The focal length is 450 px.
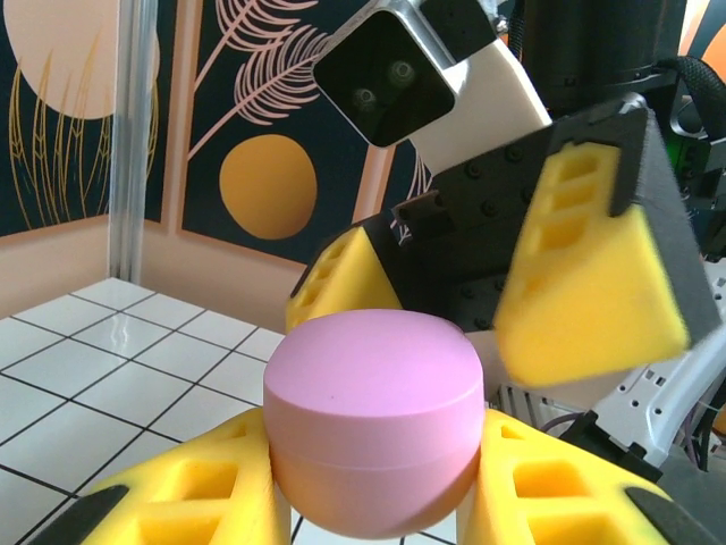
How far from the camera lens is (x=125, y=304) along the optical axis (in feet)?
2.412

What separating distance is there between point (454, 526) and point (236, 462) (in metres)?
0.477

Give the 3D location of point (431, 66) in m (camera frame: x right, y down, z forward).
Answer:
(0.023, -0.068, 0.145)

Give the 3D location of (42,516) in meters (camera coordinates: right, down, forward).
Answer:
(-0.272, 0.206, 0.380)

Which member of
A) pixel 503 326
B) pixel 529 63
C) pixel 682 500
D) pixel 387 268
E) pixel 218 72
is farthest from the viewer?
pixel 218 72

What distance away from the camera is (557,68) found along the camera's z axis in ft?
0.638

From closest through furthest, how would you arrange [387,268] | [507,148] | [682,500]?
[507,148], [387,268], [682,500]

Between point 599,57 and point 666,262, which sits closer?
point 666,262

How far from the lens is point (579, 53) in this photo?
18.8 centimetres

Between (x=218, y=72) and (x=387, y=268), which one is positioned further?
(x=218, y=72)

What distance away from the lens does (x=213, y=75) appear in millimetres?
728

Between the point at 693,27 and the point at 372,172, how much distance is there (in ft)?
1.563

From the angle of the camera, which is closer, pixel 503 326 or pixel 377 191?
pixel 503 326

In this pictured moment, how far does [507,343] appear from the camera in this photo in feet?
0.297

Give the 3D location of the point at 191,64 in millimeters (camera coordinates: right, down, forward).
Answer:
(-278, -345, 729)

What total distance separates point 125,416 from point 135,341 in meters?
0.164

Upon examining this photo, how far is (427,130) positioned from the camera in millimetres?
175

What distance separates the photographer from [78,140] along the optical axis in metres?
0.688

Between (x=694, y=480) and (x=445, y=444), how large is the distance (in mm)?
780

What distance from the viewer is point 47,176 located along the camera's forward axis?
652mm

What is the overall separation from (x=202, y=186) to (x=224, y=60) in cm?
21.0

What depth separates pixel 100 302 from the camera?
72.1 cm

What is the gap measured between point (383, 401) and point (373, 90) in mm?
123
